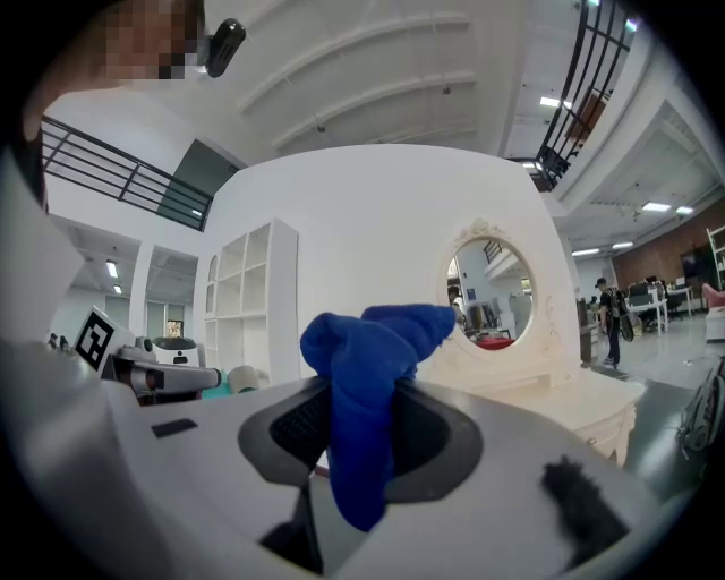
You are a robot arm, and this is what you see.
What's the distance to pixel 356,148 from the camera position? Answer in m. It's roughly 1.215 m from the lens.
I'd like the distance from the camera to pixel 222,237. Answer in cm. 180.2 cm, roughly.
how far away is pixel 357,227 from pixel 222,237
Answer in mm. Best guess: 1974 mm.
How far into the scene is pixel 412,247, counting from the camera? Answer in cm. Looks like 92.2 cm.
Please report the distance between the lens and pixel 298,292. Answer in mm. Maybe 1160 mm.
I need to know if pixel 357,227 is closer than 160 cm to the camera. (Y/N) Y
